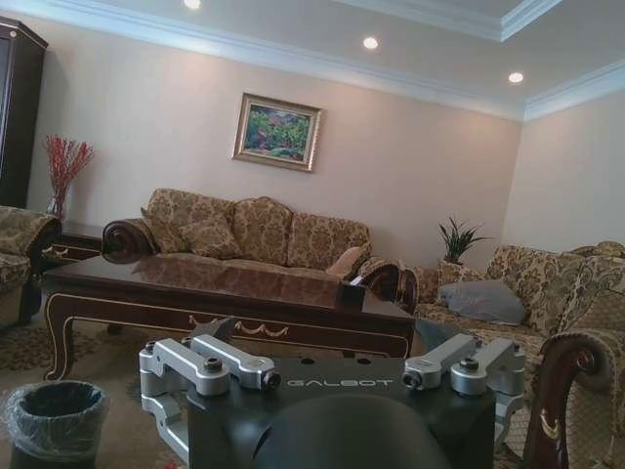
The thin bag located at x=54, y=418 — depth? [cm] The depth of the thin bag located at x=54, y=418 is 103.5 centimeters.
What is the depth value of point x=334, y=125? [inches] The z-distance from the camera to point x=334, y=125 is 151.3 inches.
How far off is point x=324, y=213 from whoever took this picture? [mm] Point x=324, y=213 appears at a camera distance of 3901 millimeters.
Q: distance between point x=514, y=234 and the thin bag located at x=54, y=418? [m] The vector from point x=514, y=234 to the thin bag located at x=54, y=418 has a length of 4.137 meters.
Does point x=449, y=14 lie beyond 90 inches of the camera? yep
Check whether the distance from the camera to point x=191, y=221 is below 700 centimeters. yep
